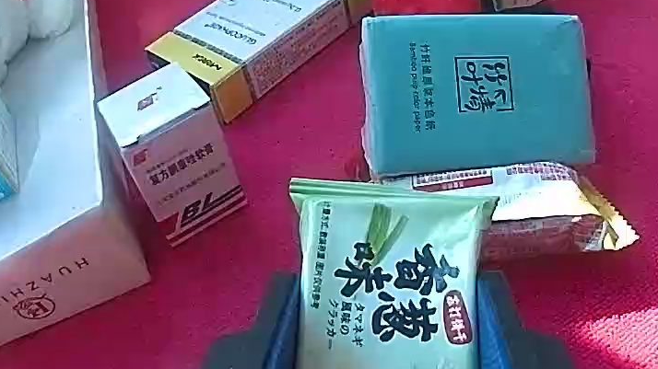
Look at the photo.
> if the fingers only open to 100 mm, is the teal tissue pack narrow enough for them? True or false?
True.
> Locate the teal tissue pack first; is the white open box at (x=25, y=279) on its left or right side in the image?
Left.
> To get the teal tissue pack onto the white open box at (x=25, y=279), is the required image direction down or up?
Down.
